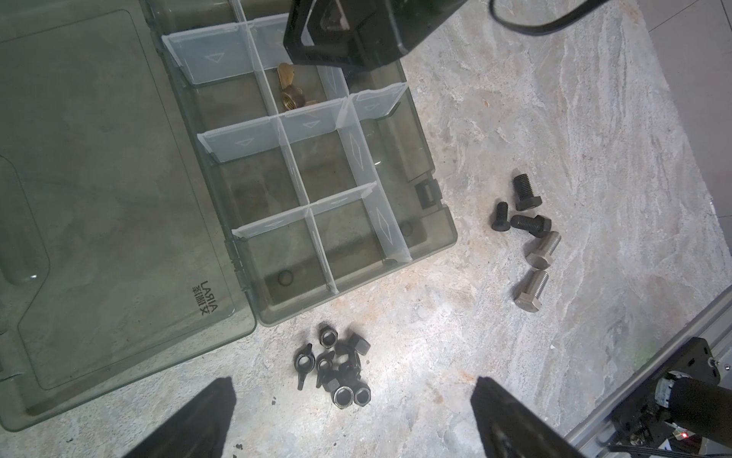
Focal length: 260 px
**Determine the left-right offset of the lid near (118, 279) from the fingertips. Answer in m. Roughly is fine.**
left 0.20

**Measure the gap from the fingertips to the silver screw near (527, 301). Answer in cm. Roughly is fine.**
30

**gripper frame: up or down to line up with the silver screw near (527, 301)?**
down

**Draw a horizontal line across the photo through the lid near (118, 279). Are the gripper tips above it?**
no

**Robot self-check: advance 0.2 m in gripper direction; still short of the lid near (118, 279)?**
no

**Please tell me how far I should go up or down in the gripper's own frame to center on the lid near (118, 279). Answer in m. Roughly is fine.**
down 0.04

